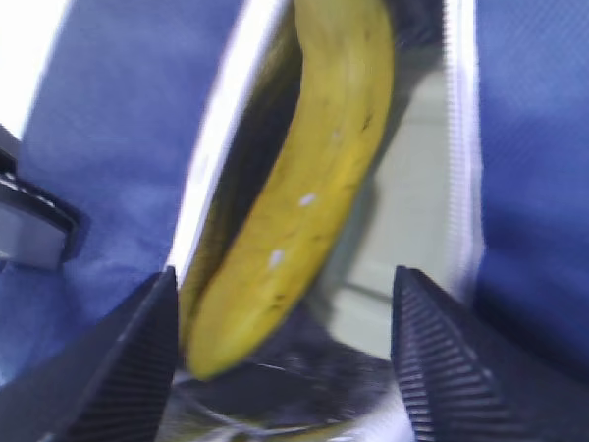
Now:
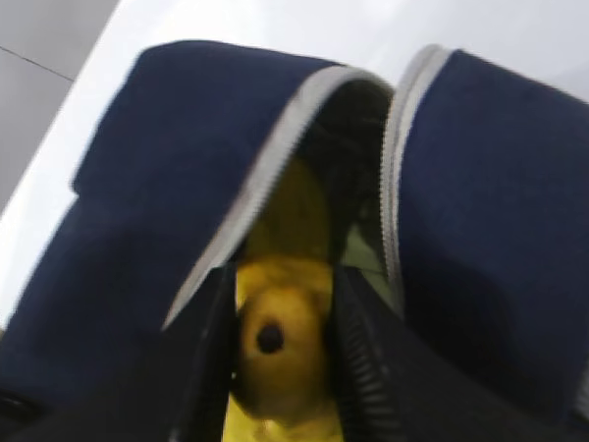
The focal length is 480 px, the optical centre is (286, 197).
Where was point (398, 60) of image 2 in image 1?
out of view
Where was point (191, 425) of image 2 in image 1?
on the gripper
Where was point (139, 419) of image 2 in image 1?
on the gripper
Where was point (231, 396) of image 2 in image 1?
on the gripper
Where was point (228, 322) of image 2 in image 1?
on the gripper
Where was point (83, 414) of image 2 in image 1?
on the gripper
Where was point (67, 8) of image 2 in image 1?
out of view
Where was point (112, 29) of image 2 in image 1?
out of view
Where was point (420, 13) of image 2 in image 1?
out of view
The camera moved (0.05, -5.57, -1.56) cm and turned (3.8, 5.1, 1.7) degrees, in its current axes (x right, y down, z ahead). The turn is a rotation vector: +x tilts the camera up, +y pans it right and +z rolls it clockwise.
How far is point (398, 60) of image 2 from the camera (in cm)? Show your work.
In image 1: out of view, so can't triangulate
Depth ≈ 34.3 cm
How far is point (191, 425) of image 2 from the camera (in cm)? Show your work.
In image 1: it moves with the camera, so can't triangulate
Depth ≈ 6.4 cm
